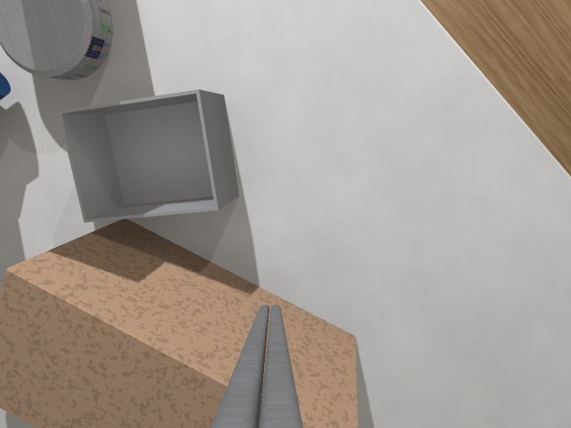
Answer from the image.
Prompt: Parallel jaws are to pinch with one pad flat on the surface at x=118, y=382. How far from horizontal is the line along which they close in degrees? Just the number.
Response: 90

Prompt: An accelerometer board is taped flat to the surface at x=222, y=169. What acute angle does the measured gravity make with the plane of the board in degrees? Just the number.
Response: 0

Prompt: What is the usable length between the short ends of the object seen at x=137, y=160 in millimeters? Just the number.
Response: 105

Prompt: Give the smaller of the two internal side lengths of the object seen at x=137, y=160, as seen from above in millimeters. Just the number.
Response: 80

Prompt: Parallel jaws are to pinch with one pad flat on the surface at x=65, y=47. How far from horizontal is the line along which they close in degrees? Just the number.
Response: 90

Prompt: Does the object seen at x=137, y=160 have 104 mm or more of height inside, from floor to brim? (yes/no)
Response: no

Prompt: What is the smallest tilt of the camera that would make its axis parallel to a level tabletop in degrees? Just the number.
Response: 74

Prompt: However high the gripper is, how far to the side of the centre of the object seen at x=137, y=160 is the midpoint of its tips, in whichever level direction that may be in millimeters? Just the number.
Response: 131

